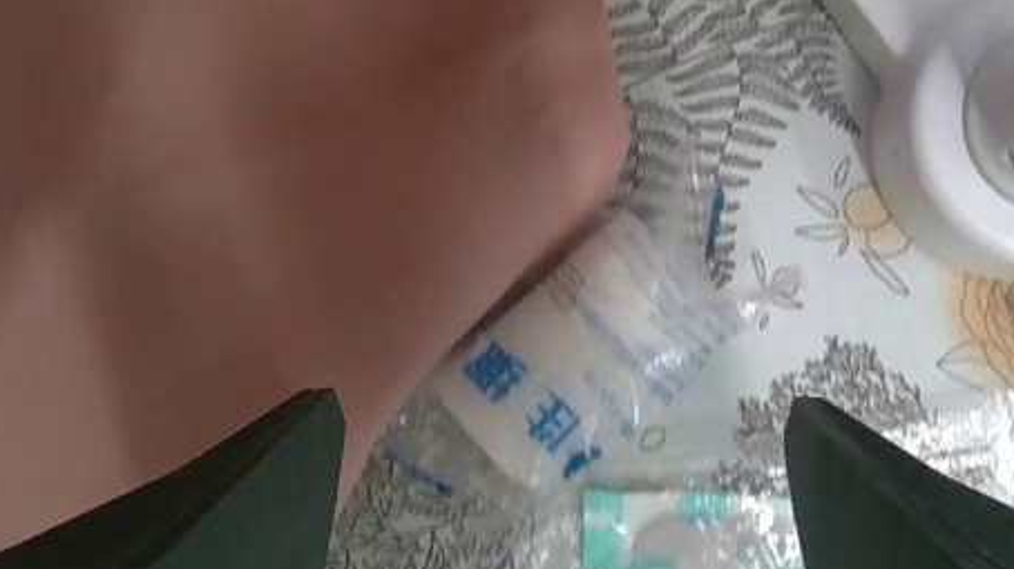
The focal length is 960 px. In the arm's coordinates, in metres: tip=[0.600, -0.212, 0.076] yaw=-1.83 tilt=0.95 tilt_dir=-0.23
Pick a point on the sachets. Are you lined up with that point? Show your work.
Sachets: pixel (597, 353)
Going straight down, the gripper lands at: (578, 403)
Offset right in the image: about 0.004 m
Offset up in the image: about 0.009 m
Image right, in the arm's axes = (cos(yaw), sin(yaw)) = (cos(-1.83), sin(-1.83)) = (-0.256, -0.967)
Image up, in the arm's axes = (-sin(yaw), cos(yaw)) = (0.967, -0.256)
Move = offset right * image right + offset up * image up = 0.004 * (-0.256, -0.967) + 0.009 * (0.967, -0.256) = (0.008, -0.006) m
Target = tip + move = (0.600, -0.212) + (0.008, -0.006) = (0.608, -0.218) m
Distance to move = sqrt(0.008^2 + (-0.006)^2) = 0.010 m
Lined up (within 0.02 m)? 0.010 < 0.02, so yes
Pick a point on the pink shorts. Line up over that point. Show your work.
Pink shorts: pixel (77, 81)
Going straight down, the gripper lands at: (578, 403)
Offset right in the image: about -0.105 m
Offset up in the image: about 0.066 m
Image right, in the arm's axes = (cos(yaw), sin(yaw)) = (cos(-1.83), sin(-1.83)) = (-0.256, -0.967)
Image up, in the arm's axes = (-sin(yaw), cos(yaw)) = (0.967, -0.256)
Move = offset right * image right + offset up * image up = -0.105 * (-0.256, -0.967) + 0.066 * (0.967, -0.256) = (0.091, 0.085) m
Target = tip + move = (0.600, -0.212) + (0.091, 0.085) = (0.691, -0.127) m
Distance to move = sqrt(0.091^2 + 0.085^2) = 0.125 m
Already lined up (within 0.02 m)? 0.125 >= 0.02, so no
